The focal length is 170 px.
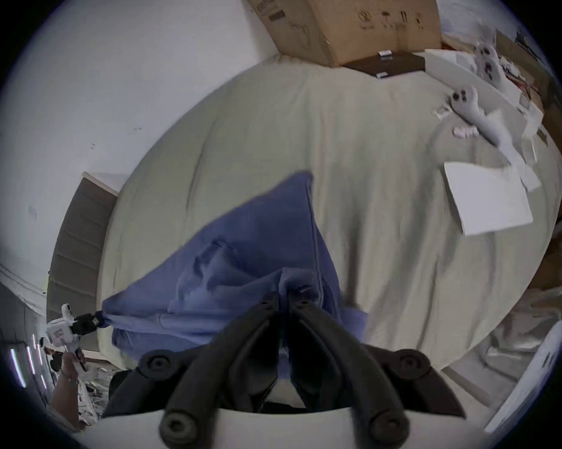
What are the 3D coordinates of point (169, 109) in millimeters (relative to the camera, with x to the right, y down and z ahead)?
(-640, -654, 716)

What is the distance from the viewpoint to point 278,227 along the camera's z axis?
0.647ft

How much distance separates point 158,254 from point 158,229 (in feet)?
0.228

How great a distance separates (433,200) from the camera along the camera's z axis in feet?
0.441

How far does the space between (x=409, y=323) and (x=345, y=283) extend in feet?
0.242

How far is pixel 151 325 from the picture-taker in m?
0.229

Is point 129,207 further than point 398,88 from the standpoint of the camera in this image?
Yes

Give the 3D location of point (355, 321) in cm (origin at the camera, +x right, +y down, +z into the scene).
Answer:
(6.6, 8.7, 13.0)

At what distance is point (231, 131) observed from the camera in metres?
0.354

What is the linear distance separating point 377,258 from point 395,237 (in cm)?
2.7

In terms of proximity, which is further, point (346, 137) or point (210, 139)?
point (210, 139)

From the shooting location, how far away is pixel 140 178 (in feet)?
2.089

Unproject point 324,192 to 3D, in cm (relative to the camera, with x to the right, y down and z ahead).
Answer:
(5.0, -3.6, 19.4)

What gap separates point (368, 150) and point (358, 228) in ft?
0.353

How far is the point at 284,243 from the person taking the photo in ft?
0.607

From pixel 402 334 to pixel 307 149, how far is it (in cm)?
25.0

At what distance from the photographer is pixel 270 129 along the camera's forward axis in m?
0.292

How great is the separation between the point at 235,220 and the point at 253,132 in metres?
0.195

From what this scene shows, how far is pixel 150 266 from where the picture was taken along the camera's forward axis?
0.297 metres

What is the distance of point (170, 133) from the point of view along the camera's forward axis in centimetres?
70.1

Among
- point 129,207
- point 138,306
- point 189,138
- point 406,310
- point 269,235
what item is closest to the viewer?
point 406,310

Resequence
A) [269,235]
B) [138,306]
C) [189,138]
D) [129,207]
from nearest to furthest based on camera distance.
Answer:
[269,235] < [138,306] < [189,138] < [129,207]
